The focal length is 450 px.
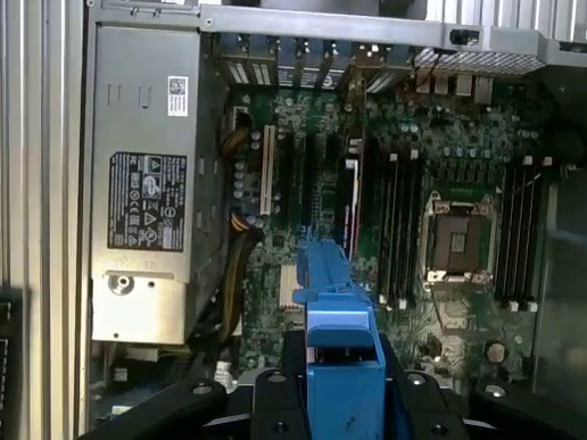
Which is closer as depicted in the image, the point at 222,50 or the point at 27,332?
the point at 222,50

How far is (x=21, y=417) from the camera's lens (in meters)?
0.489

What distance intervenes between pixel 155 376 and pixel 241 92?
268 millimetres

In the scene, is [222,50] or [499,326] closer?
[222,50]

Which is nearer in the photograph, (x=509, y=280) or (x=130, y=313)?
(x=130, y=313)

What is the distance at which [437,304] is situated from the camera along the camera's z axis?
463 millimetres

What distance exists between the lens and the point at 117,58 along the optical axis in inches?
11.29

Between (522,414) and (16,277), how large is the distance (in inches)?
20.11

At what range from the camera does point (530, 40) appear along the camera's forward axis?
0.945ft

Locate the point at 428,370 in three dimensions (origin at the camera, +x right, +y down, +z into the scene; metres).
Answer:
(0.139, 0.155, 0.462)

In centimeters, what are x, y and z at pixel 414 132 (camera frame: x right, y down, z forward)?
(11.9, -8.6, 43.7)

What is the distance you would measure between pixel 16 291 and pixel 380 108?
0.423 meters

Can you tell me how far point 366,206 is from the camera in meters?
0.449

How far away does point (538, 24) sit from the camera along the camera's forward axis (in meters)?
0.449

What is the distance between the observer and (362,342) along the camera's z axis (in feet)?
0.390

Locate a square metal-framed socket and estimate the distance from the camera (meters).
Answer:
[460, 237], 0.456 meters

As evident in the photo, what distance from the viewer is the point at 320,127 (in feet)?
1.451

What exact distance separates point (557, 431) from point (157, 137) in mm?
268
